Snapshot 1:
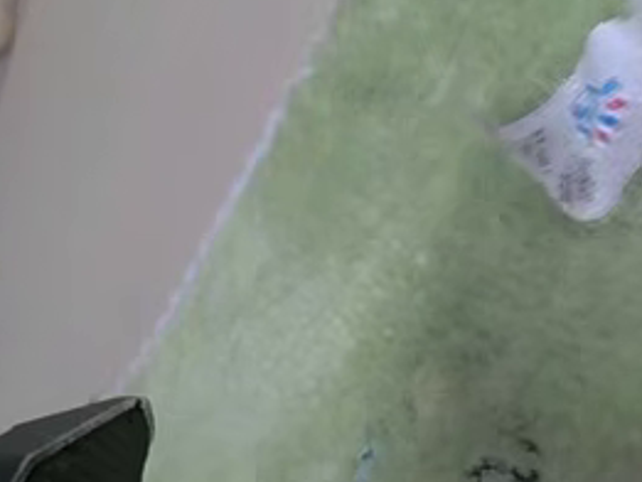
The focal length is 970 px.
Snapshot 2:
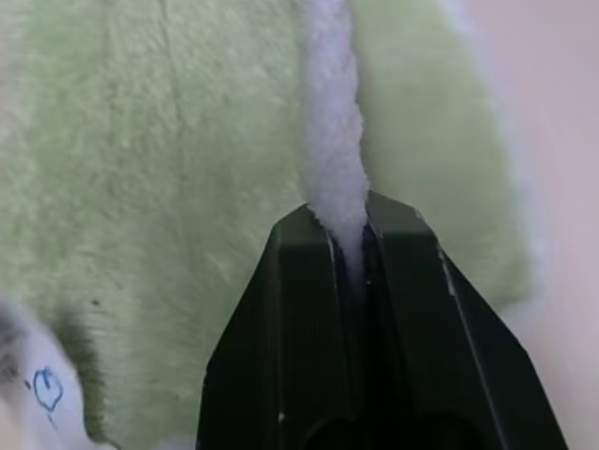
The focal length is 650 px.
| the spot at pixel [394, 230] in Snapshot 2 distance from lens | 77mm |
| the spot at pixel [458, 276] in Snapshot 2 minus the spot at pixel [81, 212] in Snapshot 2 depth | -35mm |
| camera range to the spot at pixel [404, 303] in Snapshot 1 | 160mm |
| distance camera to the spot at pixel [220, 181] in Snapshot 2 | 112mm |
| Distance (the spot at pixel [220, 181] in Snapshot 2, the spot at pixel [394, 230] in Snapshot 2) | 44mm |
